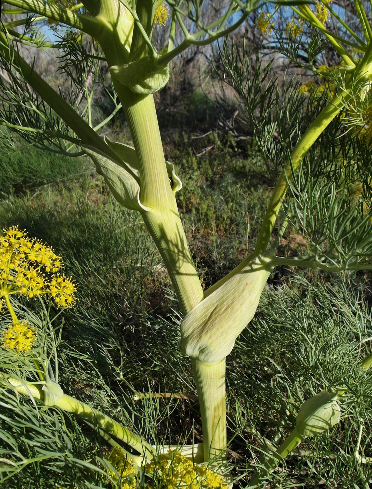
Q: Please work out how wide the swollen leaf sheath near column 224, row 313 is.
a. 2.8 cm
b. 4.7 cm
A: b
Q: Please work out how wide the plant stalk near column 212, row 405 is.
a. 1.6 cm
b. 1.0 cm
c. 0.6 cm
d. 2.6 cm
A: d
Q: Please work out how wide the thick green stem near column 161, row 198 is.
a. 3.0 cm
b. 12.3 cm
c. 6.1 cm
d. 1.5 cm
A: a
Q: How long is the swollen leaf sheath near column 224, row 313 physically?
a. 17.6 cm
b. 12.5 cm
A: b
